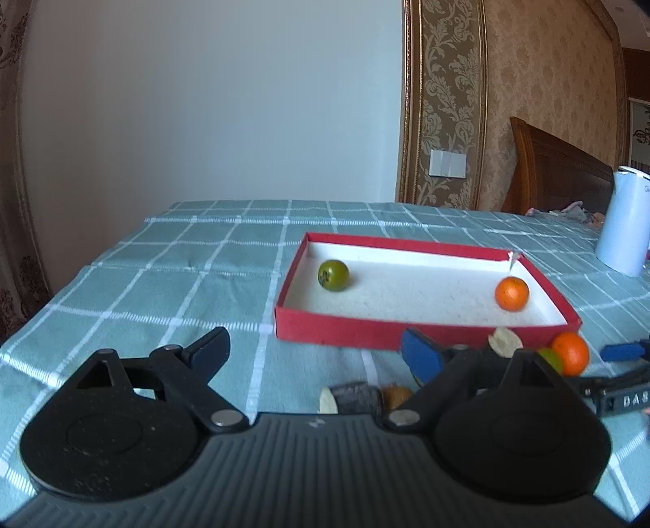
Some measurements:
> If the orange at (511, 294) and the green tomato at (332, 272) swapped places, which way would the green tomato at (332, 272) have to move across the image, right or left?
right
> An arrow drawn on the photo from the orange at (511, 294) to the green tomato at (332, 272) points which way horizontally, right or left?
left
